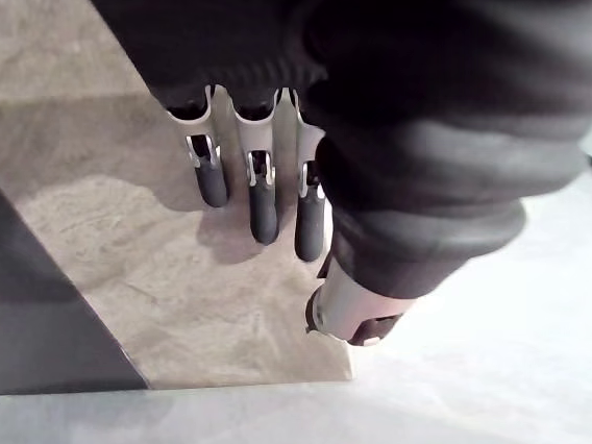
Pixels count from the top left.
The actual distance between the spot at (174,37) and the spot at (48,125) is close to 0.112 m.
In this image, the depth of the spot at (174,37) is roughly 0.068 m.
Between the spot at (48,125) and the spot at (396,247), the object deeper in the scene is the spot at (48,125).
When the spot at (548,35) and the spot at (268,84) are compared by distance to the camera, the closer is the spot at (548,35).
The range from the camera to the spot at (432,219) is 0.066 m.
